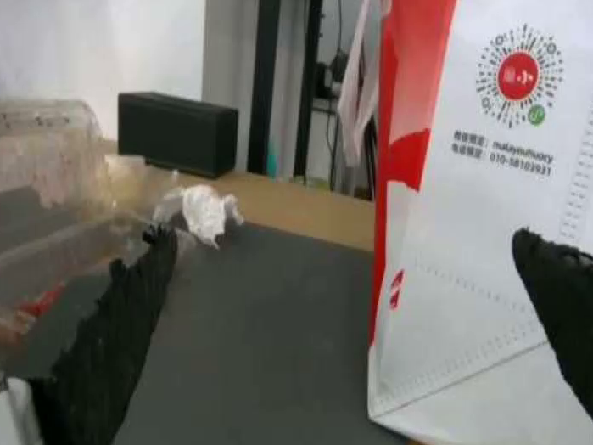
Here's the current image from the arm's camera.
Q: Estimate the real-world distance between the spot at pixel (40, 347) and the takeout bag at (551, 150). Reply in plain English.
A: Between the spot at pixel (40, 347) and the takeout bag at (551, 150), the distance is 251 mm.
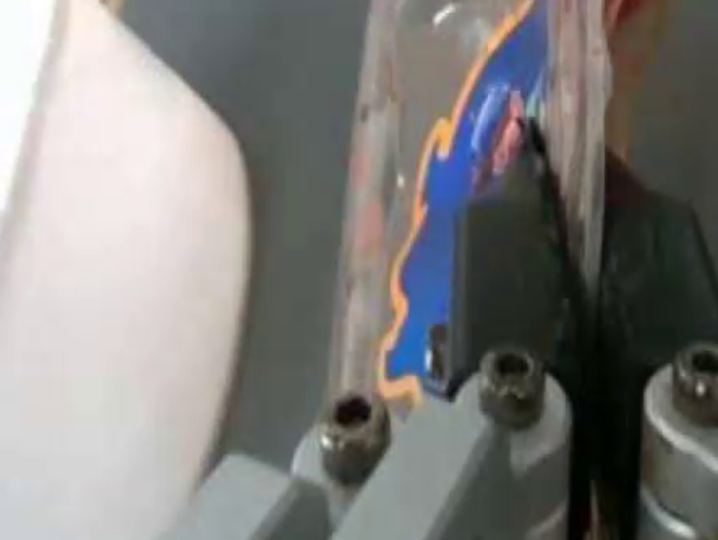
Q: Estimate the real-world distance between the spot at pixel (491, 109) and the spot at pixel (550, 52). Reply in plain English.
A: Between the spot at pixel (491, 109) and the spot at pixel (550, 52), the distance is 15 mm.
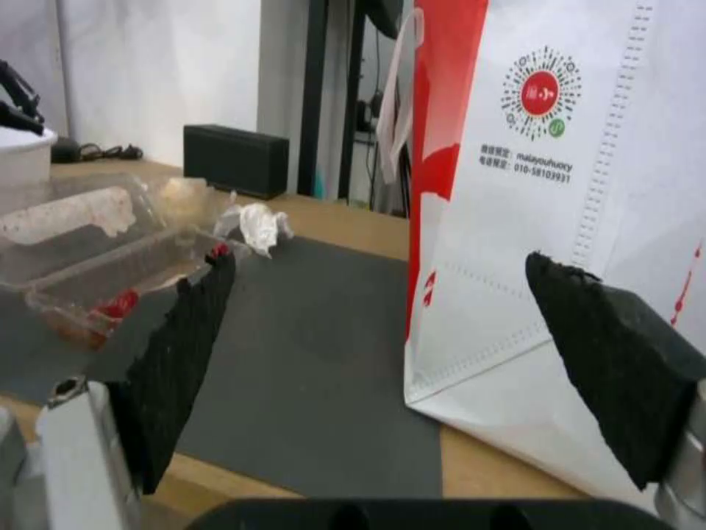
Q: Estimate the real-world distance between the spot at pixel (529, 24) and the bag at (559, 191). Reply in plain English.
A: Between the spot at pixel (529, 24) and the bag at (559, 191), the distance is 86 mm.
